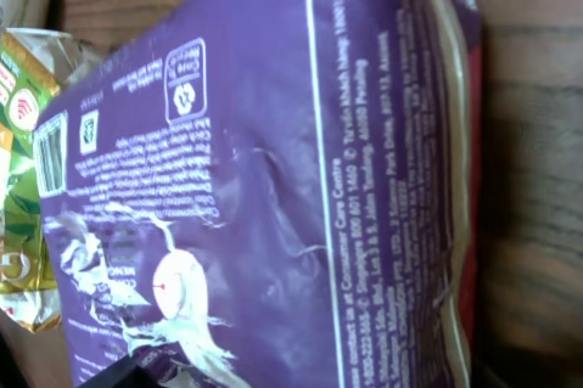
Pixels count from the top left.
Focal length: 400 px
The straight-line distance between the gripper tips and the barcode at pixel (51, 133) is 100 mm.
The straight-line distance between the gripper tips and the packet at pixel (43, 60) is 141 mm.
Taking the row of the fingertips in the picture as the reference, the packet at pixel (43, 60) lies above it.
